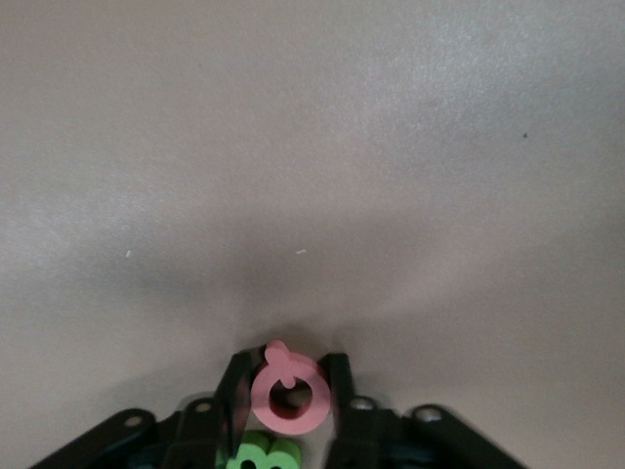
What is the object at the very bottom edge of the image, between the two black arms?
It is a bright green piece with a rounded, lobed outline, only partly in view.
closer one? point [130, 423] / the spot at [259, 454]
Use a full sentence.
Between point [130, 423] and the spot at [259, 454], the one that comes first in depth is point [130, 423].
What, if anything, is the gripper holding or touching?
The gripper is holding a pink ring-shaped piece between its black fingers.
Which lies at a shorter distance from the camera: point [75, 342] or point [566, 45]? Use a full sentence.
In the comparison between point [75, 342] and point [566, 45], the closer to the camera is point [566, 45].
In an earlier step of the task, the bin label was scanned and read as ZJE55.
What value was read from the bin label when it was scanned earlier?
The bin label was read as ZJE55.
Estimate the distance that separates the spot at [259, 454] and point [75, 342]. Use a full sentence.
A string stretched from the spot at [259, 454] to point [75, 342] would measure 9.1 cm.
What is the depth value of point [182, 383]? Use a full sentence.
The estimated depth of point [182, 383] from the camera is 16.0 cm.
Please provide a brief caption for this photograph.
Robot gripper above a plain pale surface
